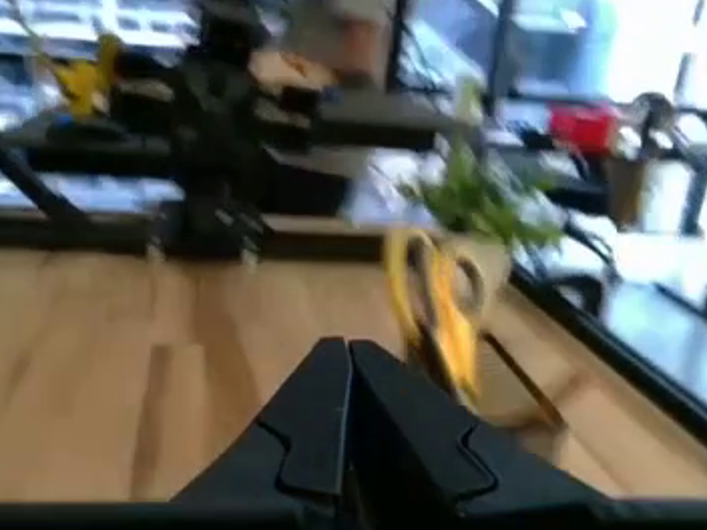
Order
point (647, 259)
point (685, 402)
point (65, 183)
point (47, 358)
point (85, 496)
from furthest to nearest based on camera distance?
point (647, 259), point (65, 183), point (685, 402), point (47, 358), point (85, 496)

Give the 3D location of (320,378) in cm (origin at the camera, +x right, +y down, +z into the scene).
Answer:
(-0.5, 1.5, 8.9)

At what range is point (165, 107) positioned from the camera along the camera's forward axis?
0.56 m

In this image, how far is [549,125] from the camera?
2635 millimetres

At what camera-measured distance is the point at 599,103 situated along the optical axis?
13.034 feet

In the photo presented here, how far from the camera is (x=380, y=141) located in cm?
108.4

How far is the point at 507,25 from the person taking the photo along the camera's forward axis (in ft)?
12.39

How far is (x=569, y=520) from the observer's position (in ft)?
0.13

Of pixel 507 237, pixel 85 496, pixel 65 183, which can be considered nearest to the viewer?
pixel 85 496

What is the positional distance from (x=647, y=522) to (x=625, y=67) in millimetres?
4392

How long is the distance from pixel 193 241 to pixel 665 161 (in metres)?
2.50

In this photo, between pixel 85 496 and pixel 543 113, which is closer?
pixel 85 496

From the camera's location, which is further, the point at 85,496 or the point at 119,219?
the point at 119,219

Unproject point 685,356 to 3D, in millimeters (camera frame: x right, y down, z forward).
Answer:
(1349, 372, 2799)

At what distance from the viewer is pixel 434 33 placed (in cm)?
370.7

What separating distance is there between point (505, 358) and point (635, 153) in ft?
8.55

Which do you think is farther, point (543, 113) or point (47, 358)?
point (543, 113)

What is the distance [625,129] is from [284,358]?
8.134ft

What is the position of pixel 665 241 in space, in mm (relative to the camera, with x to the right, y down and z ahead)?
(1720, -131, 3782)

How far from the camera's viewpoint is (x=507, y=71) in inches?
151.58

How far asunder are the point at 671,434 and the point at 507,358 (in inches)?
8.65

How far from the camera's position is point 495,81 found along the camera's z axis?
12.648 ft

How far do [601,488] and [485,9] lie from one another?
3.70 metres
